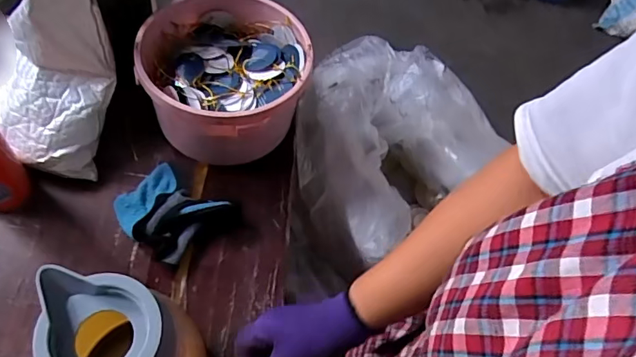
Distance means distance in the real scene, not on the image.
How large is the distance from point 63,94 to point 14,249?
0.678 ft

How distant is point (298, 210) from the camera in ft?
2.99

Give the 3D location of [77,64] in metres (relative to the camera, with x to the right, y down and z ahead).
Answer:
(-0.307, -0.145, 0.607)

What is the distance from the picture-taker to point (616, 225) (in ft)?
0.77

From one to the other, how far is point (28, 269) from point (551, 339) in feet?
1.88

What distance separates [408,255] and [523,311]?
7.18 inches

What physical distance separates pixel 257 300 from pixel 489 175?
31.4cm

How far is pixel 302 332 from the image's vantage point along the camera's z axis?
18.82 inches

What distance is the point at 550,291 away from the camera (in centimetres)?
25.1

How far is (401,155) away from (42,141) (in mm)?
610

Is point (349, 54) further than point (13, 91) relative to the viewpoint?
Yes

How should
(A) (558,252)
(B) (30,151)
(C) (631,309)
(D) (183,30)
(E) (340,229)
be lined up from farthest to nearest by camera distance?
1. (E) (340,229)
2. (D) (183,30)
3. (B) (30,151)
4. (A) (558,252)
5. (C) (631,309)

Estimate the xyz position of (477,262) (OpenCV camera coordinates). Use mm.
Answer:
(96, 51, 308)

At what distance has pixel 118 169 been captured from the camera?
2.222 ft

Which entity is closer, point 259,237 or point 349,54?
point 259,237

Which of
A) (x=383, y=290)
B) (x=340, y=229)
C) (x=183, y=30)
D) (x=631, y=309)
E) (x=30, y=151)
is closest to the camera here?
(x=631, y=309)

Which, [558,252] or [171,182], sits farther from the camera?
[171,182]

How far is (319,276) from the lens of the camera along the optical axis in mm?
845

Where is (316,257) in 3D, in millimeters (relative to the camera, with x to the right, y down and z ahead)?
(-4, 138, 860)

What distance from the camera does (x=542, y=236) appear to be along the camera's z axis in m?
0.27

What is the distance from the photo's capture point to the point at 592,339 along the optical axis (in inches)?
8.20

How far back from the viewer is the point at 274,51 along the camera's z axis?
0.67m

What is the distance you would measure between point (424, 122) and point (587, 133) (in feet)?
1.77
